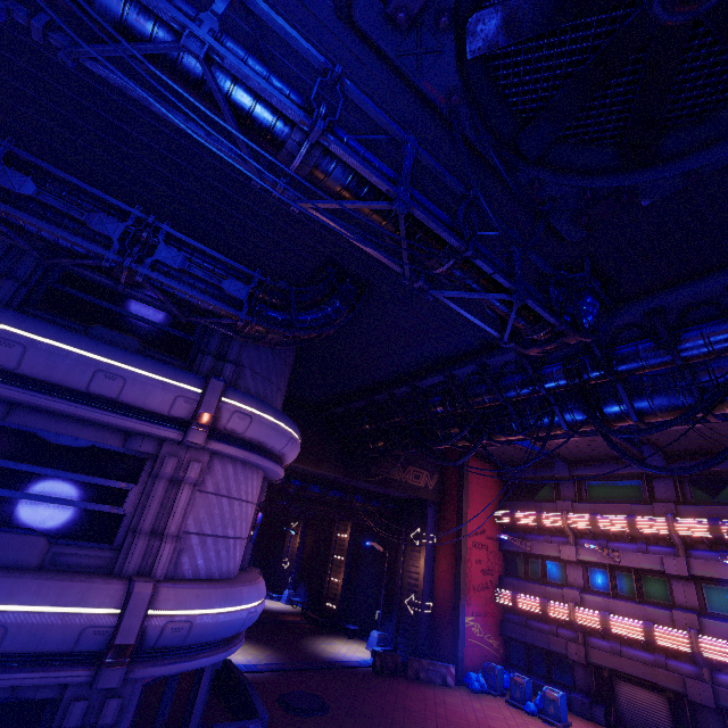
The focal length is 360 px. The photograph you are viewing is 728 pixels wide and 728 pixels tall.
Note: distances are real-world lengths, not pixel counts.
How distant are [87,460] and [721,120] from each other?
13077 mm

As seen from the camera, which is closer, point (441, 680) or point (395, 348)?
point (395, 348)

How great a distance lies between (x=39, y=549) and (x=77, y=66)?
9096 millimetres

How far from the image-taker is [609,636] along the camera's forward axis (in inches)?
736

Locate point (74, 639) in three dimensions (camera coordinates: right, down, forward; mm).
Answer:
(-5359, 5106, 6738)

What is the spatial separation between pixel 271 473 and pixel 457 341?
7.68 meters

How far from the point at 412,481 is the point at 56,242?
71.9 feet

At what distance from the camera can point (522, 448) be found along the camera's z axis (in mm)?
22297

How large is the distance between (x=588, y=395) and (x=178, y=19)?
41.2ft

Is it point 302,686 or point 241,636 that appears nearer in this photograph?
point 241,636

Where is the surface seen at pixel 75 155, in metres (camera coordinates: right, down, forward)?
(-6.25, -4.52, 7.89)

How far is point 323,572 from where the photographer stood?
32344 millimetres

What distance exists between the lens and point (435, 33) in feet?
13.7

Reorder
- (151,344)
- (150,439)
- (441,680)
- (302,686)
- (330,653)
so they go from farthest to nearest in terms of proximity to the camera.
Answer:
(330,653) > (441,680) > (302,686) > (151,344) > (150,439)

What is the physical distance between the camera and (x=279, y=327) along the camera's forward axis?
8.22 m

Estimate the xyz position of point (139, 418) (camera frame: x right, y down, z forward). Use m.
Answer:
(-5.28, 1.27, 8.55)

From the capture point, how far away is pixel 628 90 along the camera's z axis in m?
4.84

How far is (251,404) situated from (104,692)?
6.46m

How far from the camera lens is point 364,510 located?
2691cm

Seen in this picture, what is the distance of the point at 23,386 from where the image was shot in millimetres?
7508

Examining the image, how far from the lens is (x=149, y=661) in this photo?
24.9 feet

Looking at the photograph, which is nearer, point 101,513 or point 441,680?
point 101,513

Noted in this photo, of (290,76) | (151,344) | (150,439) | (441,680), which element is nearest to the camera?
(290,76)
